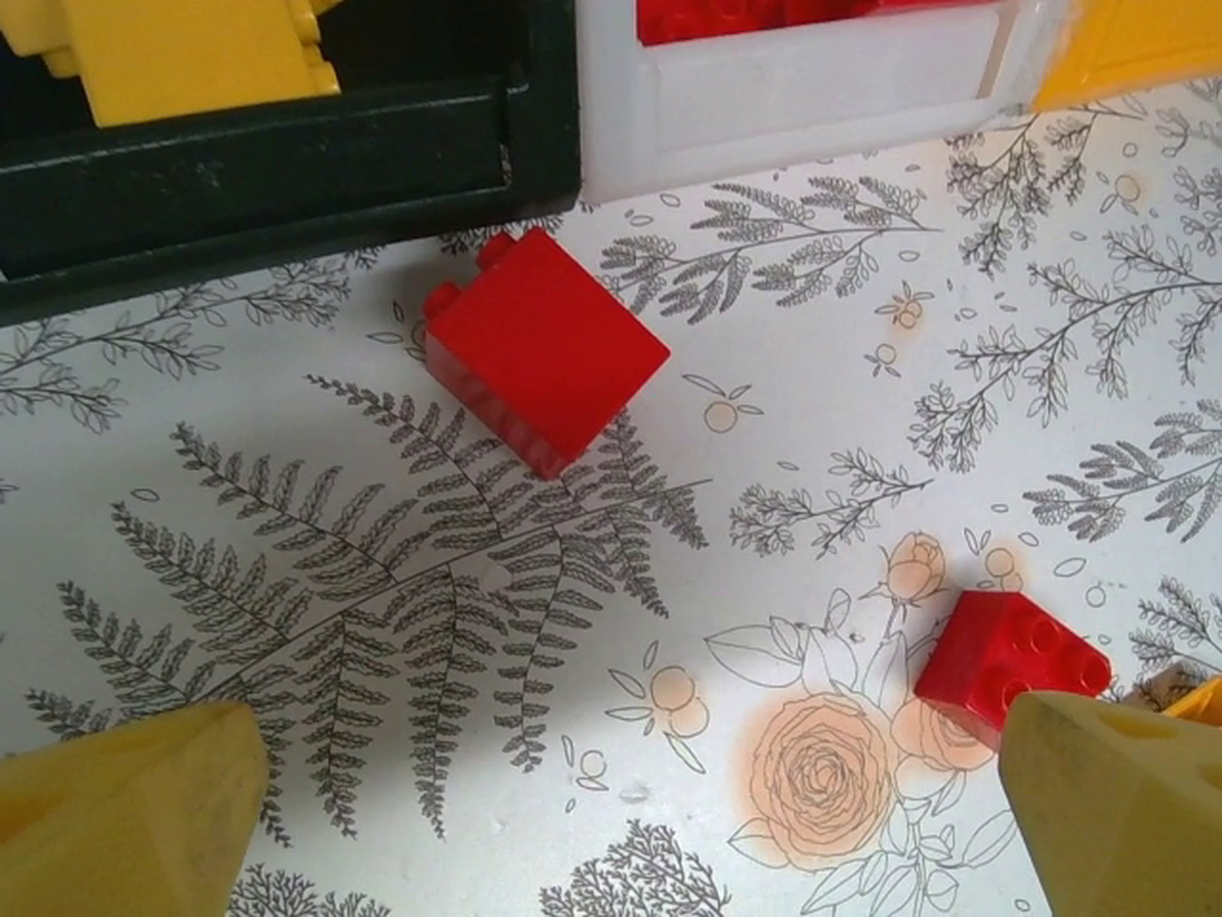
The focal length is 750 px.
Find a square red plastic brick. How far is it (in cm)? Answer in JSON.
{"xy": [545, 373], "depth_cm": 14.5}
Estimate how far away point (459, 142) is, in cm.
13.9
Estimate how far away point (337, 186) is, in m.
0.14
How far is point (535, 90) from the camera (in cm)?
13.5
